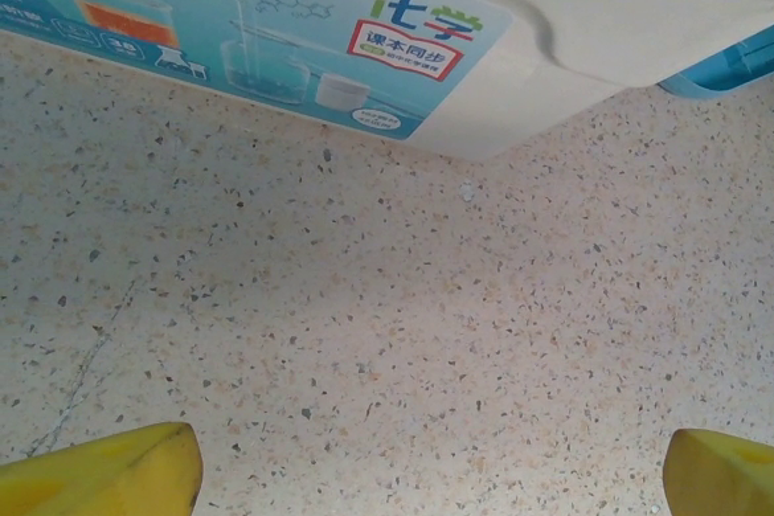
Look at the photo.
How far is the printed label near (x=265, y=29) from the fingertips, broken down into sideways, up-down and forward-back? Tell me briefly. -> It needs 47 mm to the left, 67 mm up and 88 mm forward.
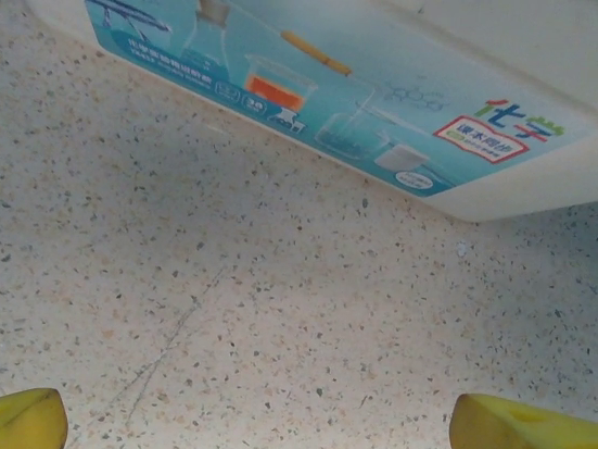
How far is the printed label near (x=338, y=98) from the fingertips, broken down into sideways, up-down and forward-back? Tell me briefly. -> It needs 31 mm to the right, 54 mm up and 109 mm forward.
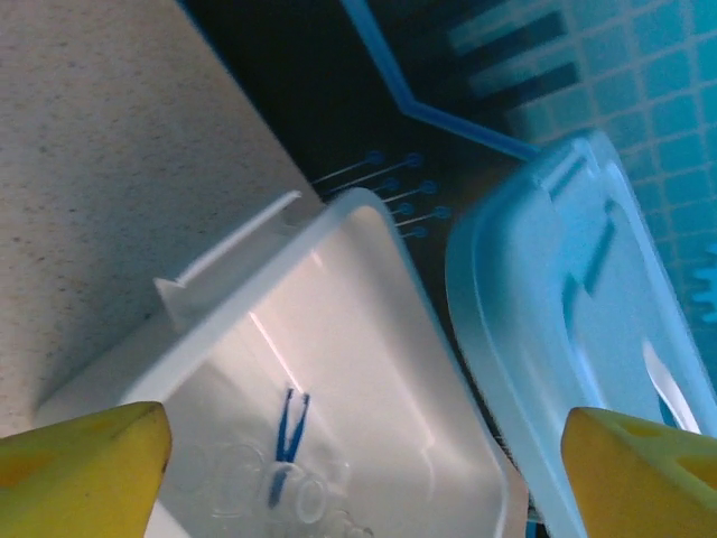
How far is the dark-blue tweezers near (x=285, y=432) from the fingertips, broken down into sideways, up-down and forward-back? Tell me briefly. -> It needs 77 mm to the left, 259 mm down and 234 mm forward.
